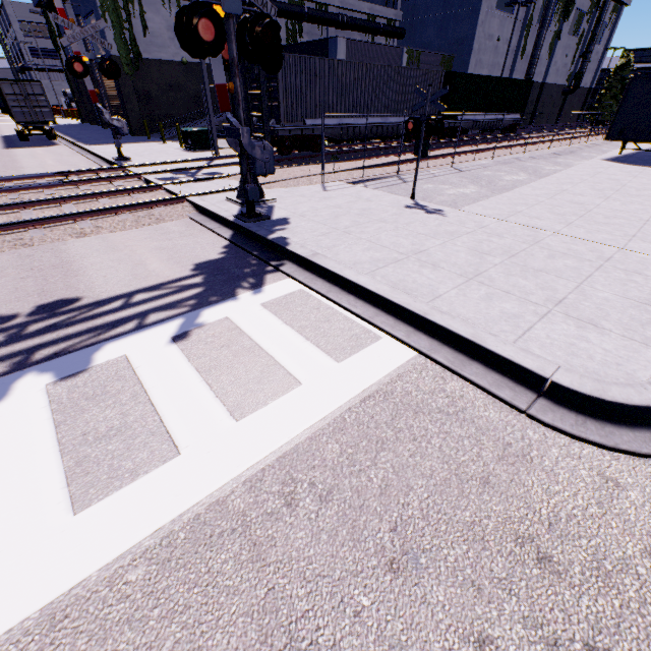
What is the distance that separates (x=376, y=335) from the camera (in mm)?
4559

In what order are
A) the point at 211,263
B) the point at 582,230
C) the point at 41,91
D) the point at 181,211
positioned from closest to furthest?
the point at 211,263 < the point at 582,230 < the point at 181,211 < the point at 41,91

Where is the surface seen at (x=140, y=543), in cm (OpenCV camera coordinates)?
(-135, 160, 238)

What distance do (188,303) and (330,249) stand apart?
9.34ft

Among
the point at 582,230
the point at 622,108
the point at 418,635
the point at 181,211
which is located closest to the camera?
the point at 418,635

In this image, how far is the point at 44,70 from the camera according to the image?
2201 inches

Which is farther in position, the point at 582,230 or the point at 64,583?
the point at 582,230

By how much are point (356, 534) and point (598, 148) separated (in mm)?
34624

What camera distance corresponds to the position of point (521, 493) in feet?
8.93

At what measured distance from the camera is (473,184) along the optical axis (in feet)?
43.5

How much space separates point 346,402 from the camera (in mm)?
3531

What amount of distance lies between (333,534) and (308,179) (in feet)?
38.2

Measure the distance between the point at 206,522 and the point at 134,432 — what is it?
4.10ft

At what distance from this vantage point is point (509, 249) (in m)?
6.58

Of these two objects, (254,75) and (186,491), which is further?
(254,75)

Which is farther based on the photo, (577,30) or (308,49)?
(577,30)

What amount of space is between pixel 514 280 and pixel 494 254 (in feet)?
3.65

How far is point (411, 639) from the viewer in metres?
1.98

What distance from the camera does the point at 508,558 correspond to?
2332 millimetres

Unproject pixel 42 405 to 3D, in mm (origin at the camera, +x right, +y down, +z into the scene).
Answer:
(-2998, 845, 3445)

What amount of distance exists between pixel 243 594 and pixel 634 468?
3442mm

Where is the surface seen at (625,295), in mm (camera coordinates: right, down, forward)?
(4641, -465, 5043)

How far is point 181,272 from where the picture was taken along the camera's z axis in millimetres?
6152
